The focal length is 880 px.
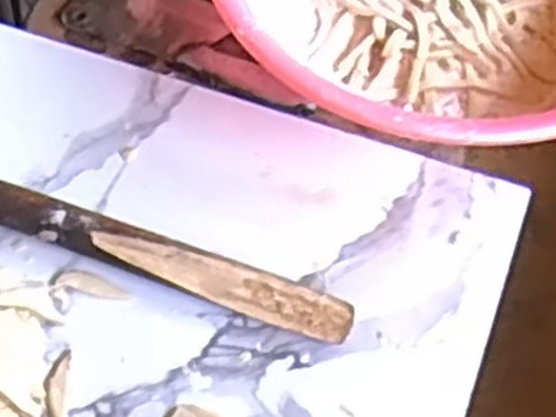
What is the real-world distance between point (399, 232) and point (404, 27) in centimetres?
18.7

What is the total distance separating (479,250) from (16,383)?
373 millimetres

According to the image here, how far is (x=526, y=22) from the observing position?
2.677 ft

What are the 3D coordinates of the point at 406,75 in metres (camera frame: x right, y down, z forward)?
(0.107, -0.113, 0.780)

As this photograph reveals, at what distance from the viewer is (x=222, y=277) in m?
0.662

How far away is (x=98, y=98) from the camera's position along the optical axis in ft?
2.458

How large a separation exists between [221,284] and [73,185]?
0.505 feet

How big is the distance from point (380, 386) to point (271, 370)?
82mm

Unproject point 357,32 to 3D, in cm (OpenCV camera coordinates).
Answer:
(6.7, -15.3, 79.5)

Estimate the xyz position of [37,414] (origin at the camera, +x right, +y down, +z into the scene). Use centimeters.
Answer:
(-17.7, 15.3, 63.0)

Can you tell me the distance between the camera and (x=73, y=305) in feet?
2.200

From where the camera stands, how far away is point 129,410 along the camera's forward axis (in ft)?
2.097

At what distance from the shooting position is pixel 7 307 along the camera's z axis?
652mm

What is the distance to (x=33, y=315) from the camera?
2.159ft

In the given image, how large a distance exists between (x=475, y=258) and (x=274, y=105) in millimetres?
205

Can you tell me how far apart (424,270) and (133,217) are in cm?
23.3

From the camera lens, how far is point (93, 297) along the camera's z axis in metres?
0.674

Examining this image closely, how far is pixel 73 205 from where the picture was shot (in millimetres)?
683
